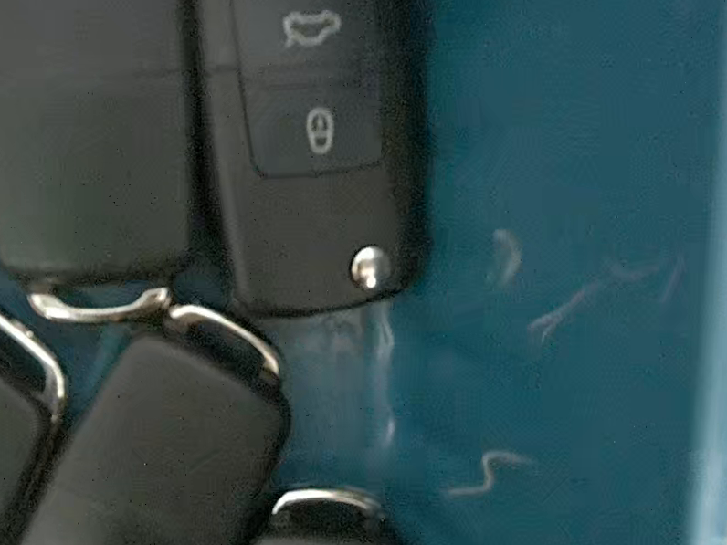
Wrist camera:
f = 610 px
quick q: the point at (141, 536) under 1 inch from the cam? no
Camera distance of the point at (116, 372)? No need to be exact. Its depth is about 4 inches.
What's the distance from my viewpoint to the point at (62, 356)? No need to be exact. 4 inches, roughly.
If you stretched a string from the point at (62, 356) straight to the point at (349, 138), how long would it be? No need to be exact. Straight line: 2 inches.
How much is the distance from the point at (306, 281) to the point at (141, 536)? No need to be exact. 2 inches or so.
